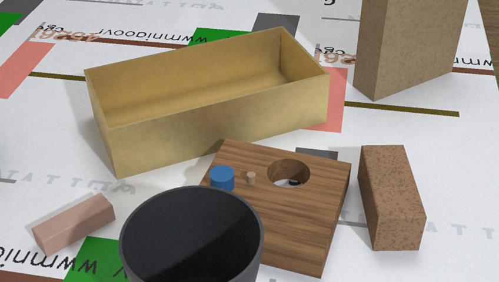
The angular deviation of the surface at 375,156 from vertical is 90°.
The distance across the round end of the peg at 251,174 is 6mm.
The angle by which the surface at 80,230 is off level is 90°.
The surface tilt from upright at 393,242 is 0°.
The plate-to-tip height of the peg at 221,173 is 11mm.
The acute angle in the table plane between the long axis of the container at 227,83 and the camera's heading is 68°.
